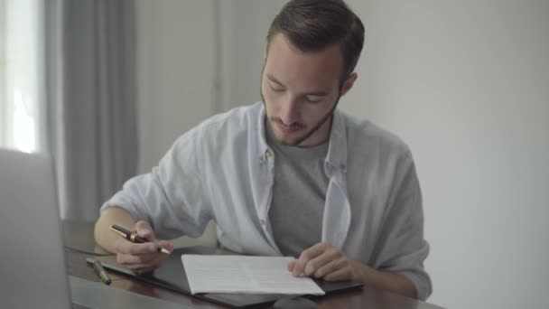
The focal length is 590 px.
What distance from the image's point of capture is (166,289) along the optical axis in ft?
3.58

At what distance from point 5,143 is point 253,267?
225cm

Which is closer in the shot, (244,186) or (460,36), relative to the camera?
(244,186)

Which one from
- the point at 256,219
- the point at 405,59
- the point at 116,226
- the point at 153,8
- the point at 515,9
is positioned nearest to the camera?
the point at 116,226

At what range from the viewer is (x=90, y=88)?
10.6 feet

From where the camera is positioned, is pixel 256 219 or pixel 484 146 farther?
pixel 484 146

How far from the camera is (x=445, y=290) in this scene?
113 inches

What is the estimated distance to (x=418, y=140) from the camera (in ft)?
9.71

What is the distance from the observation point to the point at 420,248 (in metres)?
1.52

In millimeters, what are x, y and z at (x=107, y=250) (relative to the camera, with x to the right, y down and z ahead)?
(-406, 233, 1438)

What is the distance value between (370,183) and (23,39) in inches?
88.8

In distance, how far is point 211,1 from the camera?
13.3 ft

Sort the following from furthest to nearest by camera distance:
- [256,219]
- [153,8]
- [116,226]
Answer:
[153,8] > [256,219] > [116,226]

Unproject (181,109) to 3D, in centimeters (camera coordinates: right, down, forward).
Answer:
(-62, -30, 394)

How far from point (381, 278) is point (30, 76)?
242 centimetres

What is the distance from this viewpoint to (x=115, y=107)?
3.37 m

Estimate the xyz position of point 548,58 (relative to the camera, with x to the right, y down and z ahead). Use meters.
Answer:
(1.13, -0.40, 2.45)

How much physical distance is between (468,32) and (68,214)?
2225 millimetres

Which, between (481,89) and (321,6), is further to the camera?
(481,89)

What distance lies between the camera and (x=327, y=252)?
47.8 inches

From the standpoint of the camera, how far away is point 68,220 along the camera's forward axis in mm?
2061

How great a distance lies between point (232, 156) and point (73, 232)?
536 mm

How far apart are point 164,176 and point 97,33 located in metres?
1.86
